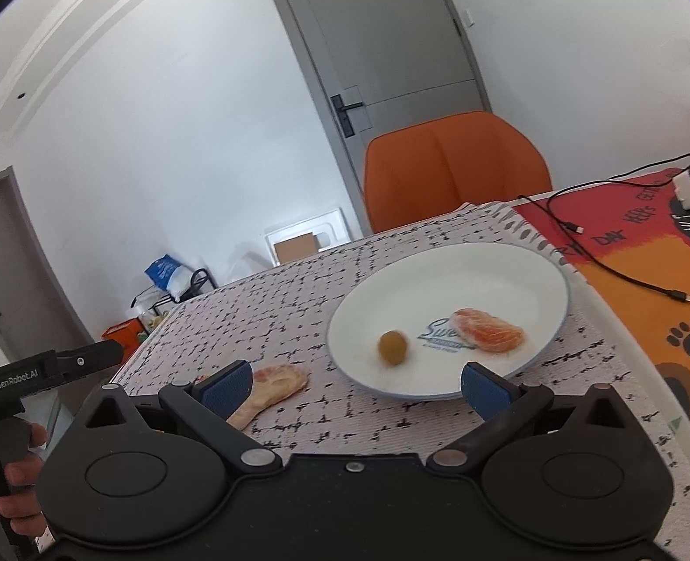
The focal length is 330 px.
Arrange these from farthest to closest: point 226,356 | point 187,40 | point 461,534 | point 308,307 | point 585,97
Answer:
point 187,40 > point 585,97 > point 308,307 > point 226,356 > point 461,534

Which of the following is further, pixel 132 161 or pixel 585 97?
pixel 132 161

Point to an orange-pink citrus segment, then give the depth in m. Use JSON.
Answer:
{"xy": [488, 335], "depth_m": 0.225}

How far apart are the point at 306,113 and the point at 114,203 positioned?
1.463m

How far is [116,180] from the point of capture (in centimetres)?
173.9

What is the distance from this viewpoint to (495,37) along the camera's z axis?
3.317 ft

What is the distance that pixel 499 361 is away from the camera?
0.217 meters

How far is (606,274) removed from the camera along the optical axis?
25.7cm

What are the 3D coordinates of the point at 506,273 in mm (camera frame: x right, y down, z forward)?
(153, -7, 284)

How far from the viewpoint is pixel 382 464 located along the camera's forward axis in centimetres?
5.5

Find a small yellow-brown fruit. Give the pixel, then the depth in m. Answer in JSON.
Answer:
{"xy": [393, 346], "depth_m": 0.256}

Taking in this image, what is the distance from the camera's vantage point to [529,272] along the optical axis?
261mm

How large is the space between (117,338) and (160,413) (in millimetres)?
2729

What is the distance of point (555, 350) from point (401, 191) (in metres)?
0.588

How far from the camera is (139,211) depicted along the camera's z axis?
184.1 cm

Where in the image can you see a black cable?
[628,278]

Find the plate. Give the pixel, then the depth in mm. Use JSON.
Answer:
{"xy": [543, 276], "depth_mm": 242}

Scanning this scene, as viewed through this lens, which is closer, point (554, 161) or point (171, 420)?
point (171, 420)

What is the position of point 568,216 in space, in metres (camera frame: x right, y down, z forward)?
(0.324, -0.094, 0.389)

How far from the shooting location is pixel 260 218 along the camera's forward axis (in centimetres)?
183.4

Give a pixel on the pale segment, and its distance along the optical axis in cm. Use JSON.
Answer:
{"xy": [278, 386], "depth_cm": 28.0}

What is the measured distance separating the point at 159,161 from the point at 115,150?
16.05 inches
